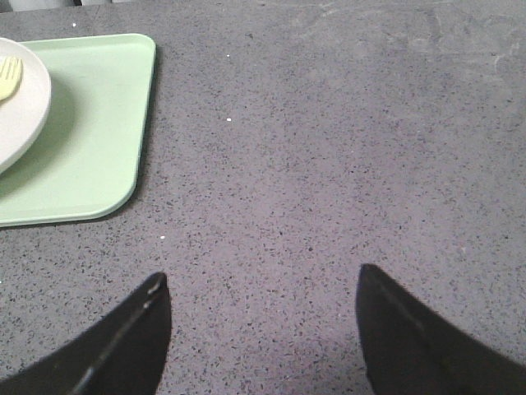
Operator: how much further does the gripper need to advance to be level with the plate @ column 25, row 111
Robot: The plate @ column 25, row 111 is 12.6 in ahead.
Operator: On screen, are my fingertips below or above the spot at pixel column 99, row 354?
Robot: In the 2D image, the fingertips are above the spot at pixel column 99, row 354.
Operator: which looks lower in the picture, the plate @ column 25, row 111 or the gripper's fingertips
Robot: The gripper's fingertips are lower in the picture.
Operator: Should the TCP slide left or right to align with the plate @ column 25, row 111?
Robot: Left, I think.
